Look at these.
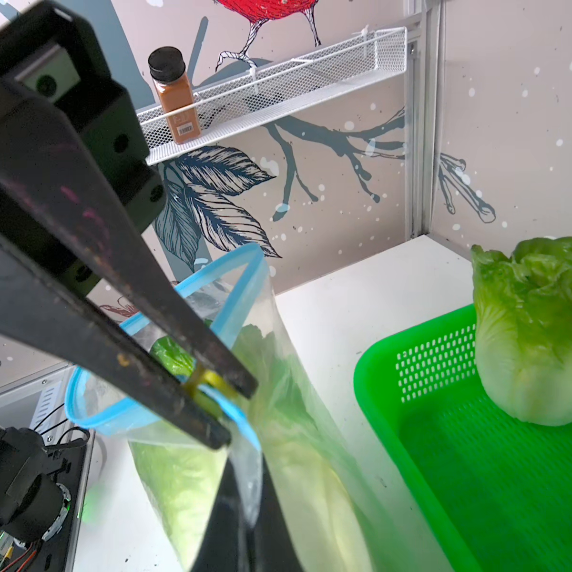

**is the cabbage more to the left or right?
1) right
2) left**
1)

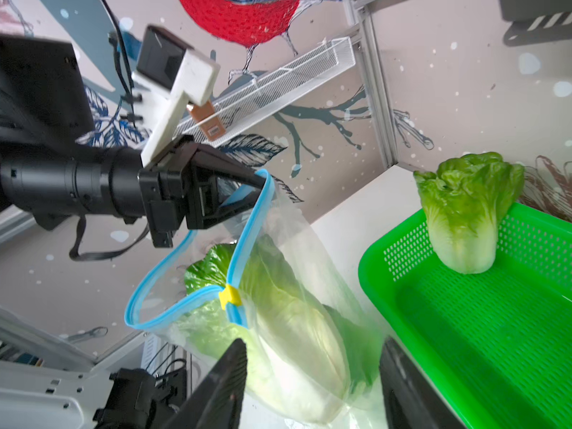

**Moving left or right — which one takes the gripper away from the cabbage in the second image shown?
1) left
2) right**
1)

